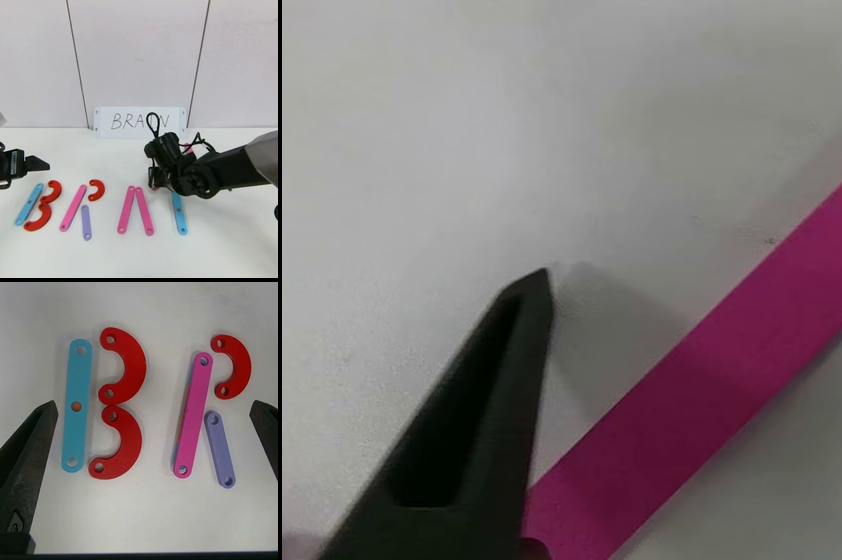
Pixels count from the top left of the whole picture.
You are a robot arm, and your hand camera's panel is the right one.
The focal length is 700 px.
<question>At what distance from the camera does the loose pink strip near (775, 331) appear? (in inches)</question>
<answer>4.4 inches</answer>
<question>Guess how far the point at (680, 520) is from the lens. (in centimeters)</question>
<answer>11.8 centimeters</answer>
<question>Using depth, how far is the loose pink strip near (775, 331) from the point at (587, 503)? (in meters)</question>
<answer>0.042 meters</answer>
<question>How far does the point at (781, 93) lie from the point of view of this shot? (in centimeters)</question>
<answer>12.4 centimeters</answer>
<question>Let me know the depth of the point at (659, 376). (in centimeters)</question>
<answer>11.5 centimeters</answer>
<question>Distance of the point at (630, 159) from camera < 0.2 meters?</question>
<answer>yes</answer>
